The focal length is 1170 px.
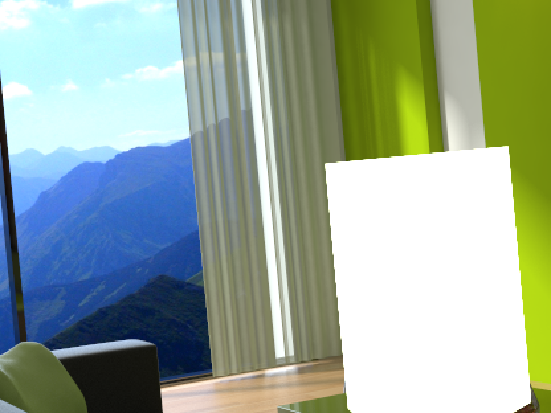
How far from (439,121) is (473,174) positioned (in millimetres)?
5163

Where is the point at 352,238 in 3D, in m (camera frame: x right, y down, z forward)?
(0.12, 0.05, 1.80)

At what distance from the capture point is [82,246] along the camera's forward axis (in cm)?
1289

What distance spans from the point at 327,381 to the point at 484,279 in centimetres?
501

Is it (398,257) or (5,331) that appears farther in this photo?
(5,331)

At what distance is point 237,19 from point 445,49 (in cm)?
125

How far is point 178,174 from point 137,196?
520 mm

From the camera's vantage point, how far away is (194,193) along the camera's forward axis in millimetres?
12984

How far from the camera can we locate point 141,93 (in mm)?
12932

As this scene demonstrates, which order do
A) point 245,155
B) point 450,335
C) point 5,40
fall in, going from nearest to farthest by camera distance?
point 450,335
point 245,155
point 5,40

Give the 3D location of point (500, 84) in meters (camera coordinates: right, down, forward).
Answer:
(1.17, -0.64, 6.24)

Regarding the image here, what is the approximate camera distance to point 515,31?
610 cm

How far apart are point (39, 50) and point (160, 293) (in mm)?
2997

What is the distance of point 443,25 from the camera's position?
6767 mm

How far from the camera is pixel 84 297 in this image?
42.3 feet

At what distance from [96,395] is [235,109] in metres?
3.11

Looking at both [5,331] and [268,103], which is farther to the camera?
[5,331]

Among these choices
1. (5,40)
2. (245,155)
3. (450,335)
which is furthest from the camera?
(5,40)

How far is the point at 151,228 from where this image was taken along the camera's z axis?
13.0 meters

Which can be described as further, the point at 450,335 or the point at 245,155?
the point at 245,155

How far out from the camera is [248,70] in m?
7.13

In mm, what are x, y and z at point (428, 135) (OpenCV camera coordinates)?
(873, -407, 6823)

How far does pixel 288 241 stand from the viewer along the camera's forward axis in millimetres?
7234
